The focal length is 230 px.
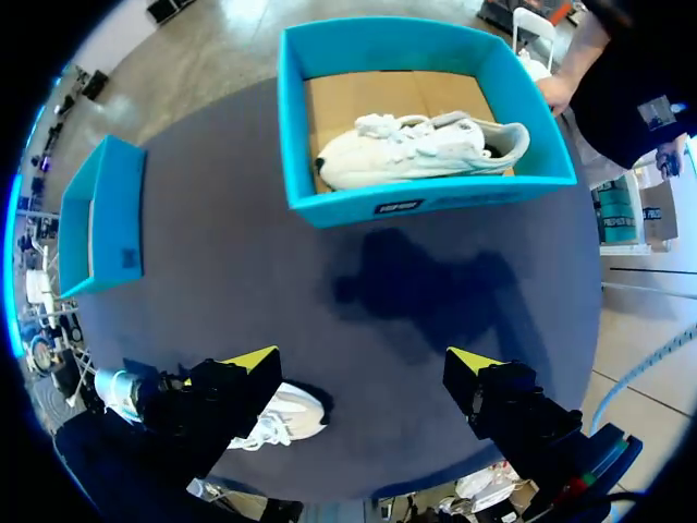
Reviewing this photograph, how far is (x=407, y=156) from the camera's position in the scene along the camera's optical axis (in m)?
0.237

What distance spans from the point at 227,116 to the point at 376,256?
39.3cm

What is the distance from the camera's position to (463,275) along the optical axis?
1.104 ft

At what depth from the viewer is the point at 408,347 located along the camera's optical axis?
0.338 m

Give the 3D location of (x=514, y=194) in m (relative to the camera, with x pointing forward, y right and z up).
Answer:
(0.251, 0.204, 0.099)

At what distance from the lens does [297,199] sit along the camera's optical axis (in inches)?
7.38

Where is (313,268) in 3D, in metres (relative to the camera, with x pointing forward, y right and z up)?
(0.328, -0.073, -0.001)

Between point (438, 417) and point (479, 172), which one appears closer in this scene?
point (479, 172)

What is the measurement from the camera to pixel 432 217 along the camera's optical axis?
0.331m

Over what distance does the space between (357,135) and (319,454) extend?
1.813 feet

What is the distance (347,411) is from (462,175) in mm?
406

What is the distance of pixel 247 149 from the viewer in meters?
0.316

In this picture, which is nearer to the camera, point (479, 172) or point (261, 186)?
point (479, 172)

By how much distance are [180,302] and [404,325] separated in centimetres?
40.1

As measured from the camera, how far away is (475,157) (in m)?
0.218

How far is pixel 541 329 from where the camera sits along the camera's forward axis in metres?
0.347

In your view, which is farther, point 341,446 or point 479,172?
point 341,446
